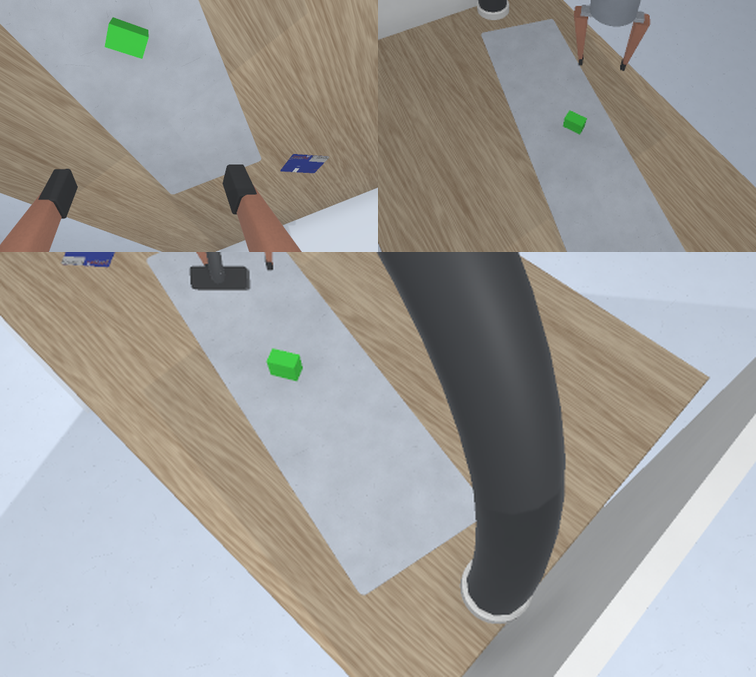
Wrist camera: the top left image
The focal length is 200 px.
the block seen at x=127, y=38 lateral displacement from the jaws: 2.9 cm to the left
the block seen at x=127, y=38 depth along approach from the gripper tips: 17.9 cm
